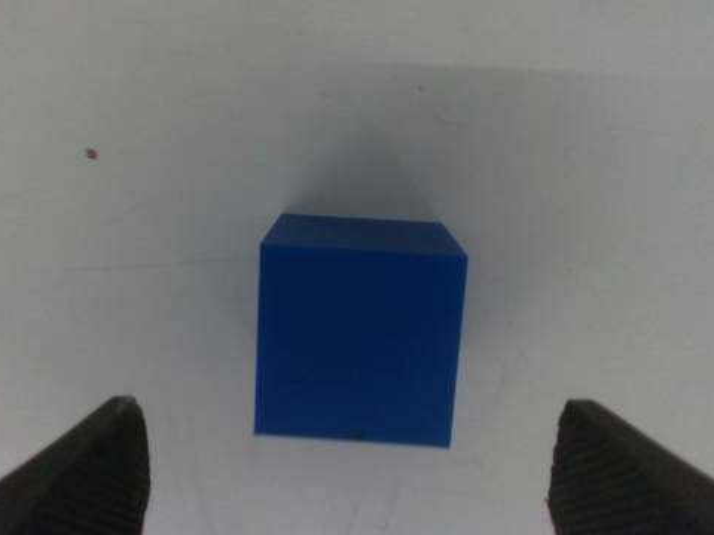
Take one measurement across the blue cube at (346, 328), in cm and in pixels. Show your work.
Physical size: about 4.8 cm
Edges: (260, 322), (458, 336)
Apparent size = sqrt((458 - 260)^2 + (336 - 322)^2) = 198 px
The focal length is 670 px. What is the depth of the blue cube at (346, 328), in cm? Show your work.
Distance from the camera = focal length * physical size / apparent size = 670 * 4.8 / 198 = 16.2 cm
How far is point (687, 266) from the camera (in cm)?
20.3
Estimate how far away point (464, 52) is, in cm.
19.4
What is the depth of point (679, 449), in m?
0.214
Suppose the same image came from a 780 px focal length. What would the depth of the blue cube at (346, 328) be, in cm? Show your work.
Distance from the camera = focal length * physical size / apparent size = 780 * 4.8 / 198 = 18.9 cm
